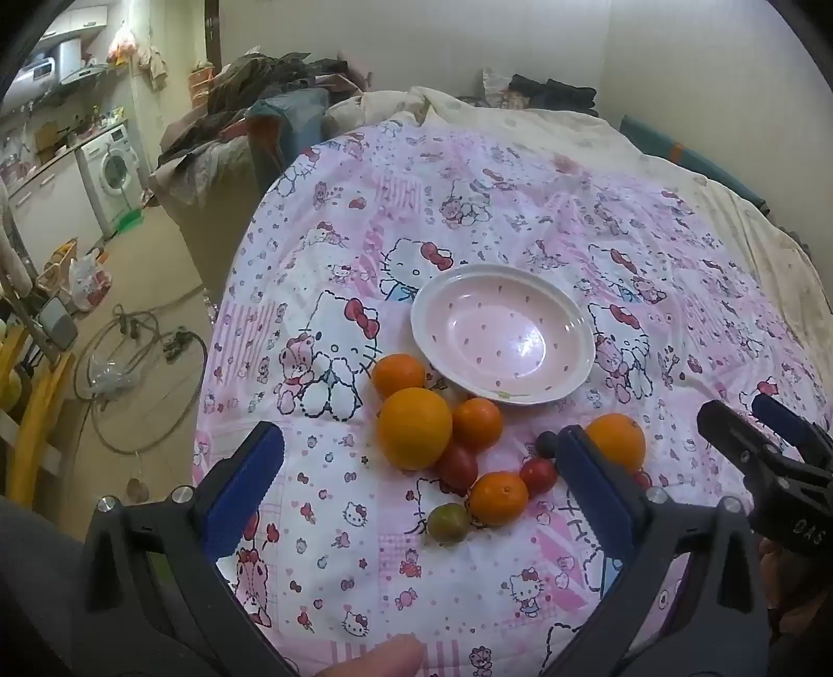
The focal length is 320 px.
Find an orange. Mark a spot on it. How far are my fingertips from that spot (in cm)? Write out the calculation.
Where the fingertips would meet: at (417, 417), depth ~ 13.1 cm
Orange: at (415, 419), depth ~ 21.5 cm
Forward = object depth - fingertip depth = 21.5 - 13.1 = 8.4 cm
Right of the fingertips ~ -0.2 cm
Down from the fingertips ~ 2.4 cm
Total distance = sqrt(forward**2 + right**2 + down**2) = sqrt(8.4**2 + (-0.2)**2 + 2.4**2) = 8.7 cm
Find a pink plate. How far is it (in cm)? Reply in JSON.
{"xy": [504, 335], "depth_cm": 34.7}
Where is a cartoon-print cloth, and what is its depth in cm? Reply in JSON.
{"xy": [337, 567], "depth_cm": 16.7}
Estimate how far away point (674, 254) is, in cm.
48.3
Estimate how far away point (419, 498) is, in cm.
21.9
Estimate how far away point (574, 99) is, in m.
1.144
